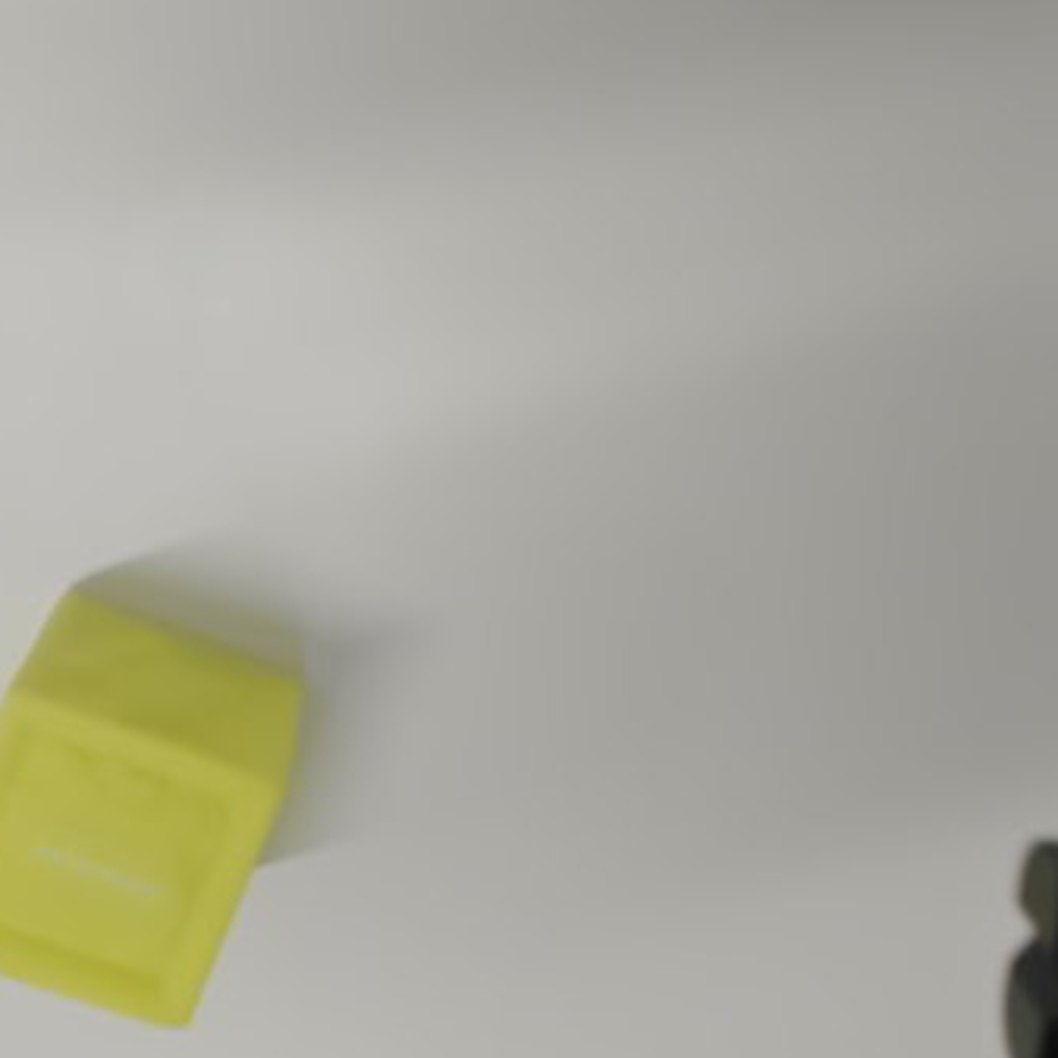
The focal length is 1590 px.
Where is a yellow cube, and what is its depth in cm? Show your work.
Location: (133, 777)
Opposite edges: (53, 987), (187, 631)
Size in pixels = √((187 - 53)² + (987 - 631)²) = 380 px
True size ≈ 7.6 cm
Depth = focal length · true size / size in pixels = 1590 · 7.6 / 380 = 31.8 cm
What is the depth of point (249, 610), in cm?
33.9
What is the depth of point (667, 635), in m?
0.34
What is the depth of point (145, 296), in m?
0.32
